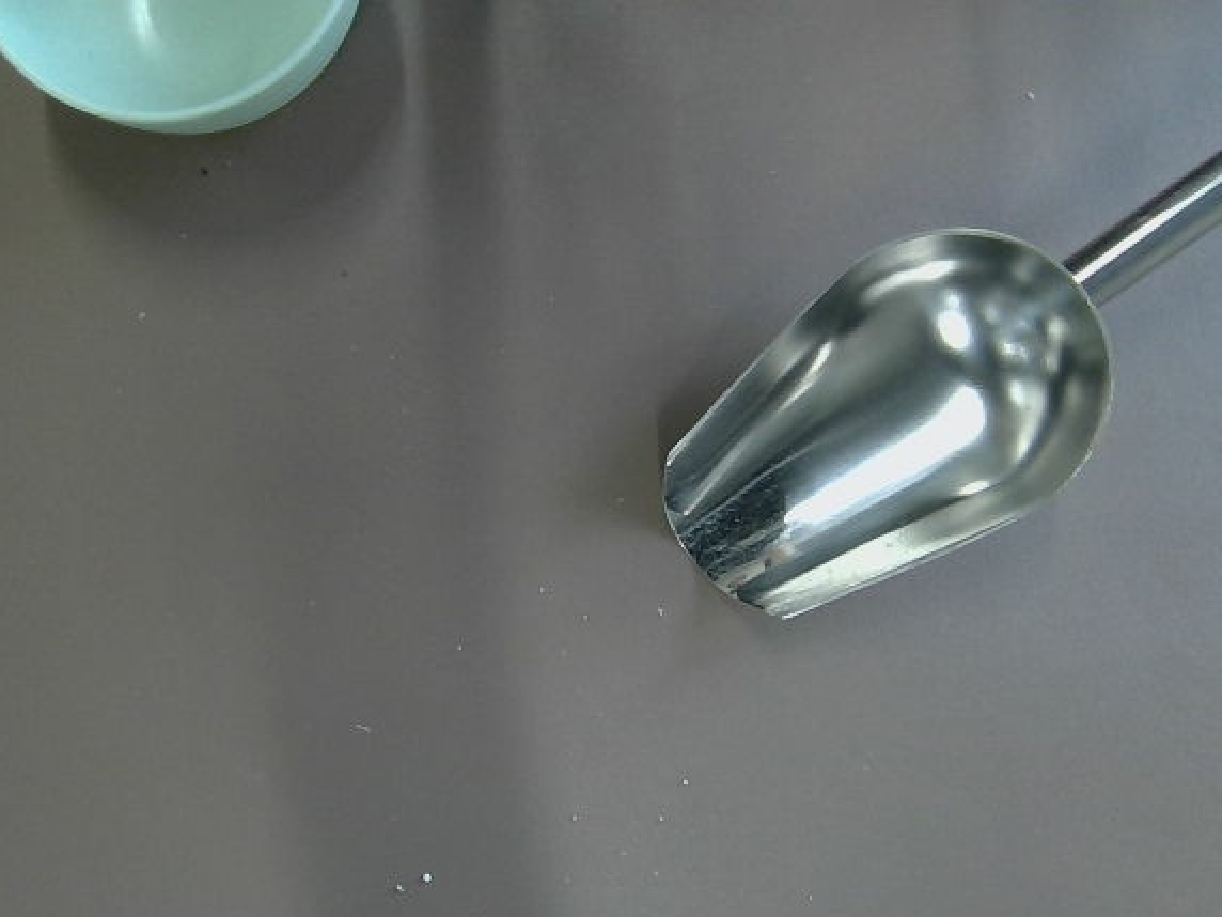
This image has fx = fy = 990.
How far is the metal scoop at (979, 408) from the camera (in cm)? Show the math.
True size ≈ 9.8 cm
Edge pixels: (897, 242), (1030, 510)
Size in pixels = √((1030 − 897)² + (510 − 242)²) = 299 px
Distance from the camera = focal length × true size ÷ size in pixels = 990 × 9.8 ÷ 299 = 32.4 cm
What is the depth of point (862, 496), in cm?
33.3
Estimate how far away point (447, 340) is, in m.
0.36
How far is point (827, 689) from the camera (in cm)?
35.8
